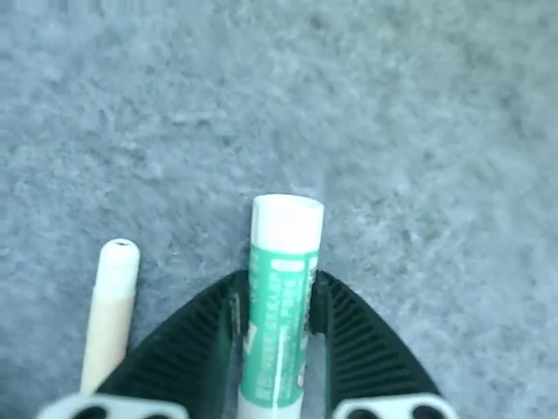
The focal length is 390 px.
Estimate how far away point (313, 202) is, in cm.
11.2
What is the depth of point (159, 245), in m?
0.12
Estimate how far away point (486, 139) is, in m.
0.12
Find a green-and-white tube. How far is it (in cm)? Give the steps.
Position in the image: (280, 298)
Opposite edges: (250, 305), (309, 310)
Span in pixels = √((309 − 250)² + (310 − 305)²) = 59 px
Actual span ≈ 1.7 cm
Distance = focal length × actual span ÷ span in pixels = 390 × 1.7 ÷ 59 = 11.2 cm
